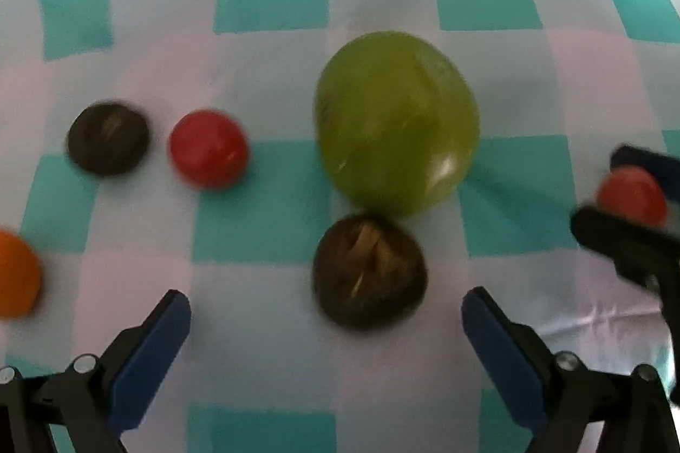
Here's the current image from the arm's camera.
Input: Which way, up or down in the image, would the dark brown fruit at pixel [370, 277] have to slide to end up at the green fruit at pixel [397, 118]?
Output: up
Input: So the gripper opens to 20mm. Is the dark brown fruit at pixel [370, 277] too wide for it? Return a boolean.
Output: true
